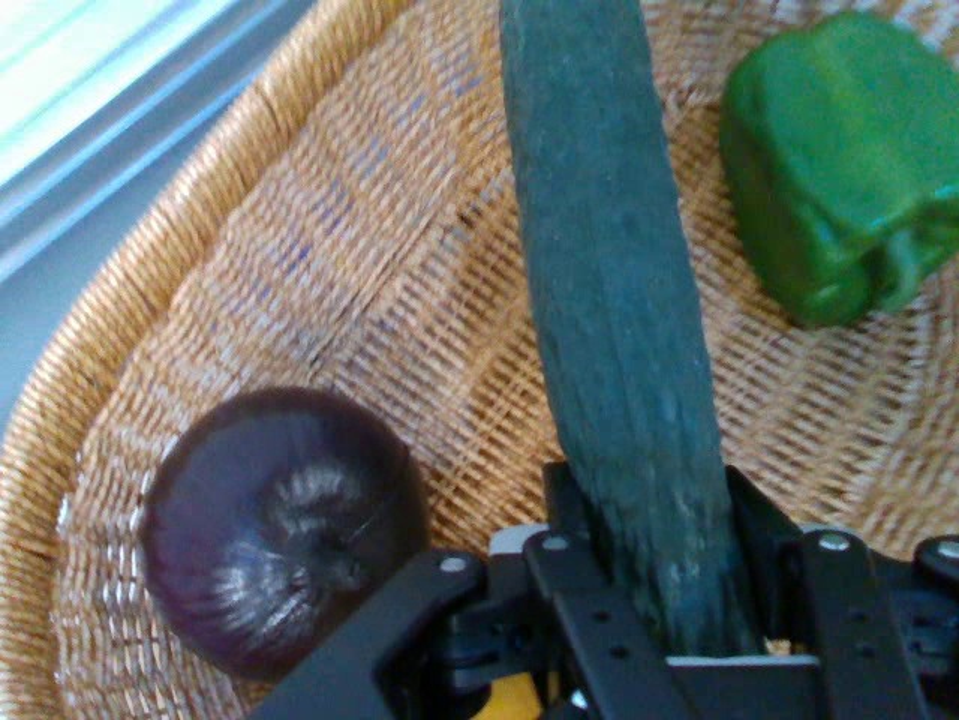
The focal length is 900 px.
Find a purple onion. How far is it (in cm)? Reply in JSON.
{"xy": [277, 525], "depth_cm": 23.4}
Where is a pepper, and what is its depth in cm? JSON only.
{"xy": [847, 158], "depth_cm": 25.8}
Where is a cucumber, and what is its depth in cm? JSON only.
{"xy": [613, 300], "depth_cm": 16.3}
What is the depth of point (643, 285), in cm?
16.4
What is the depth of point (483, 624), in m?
0.129
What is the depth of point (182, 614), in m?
0.235
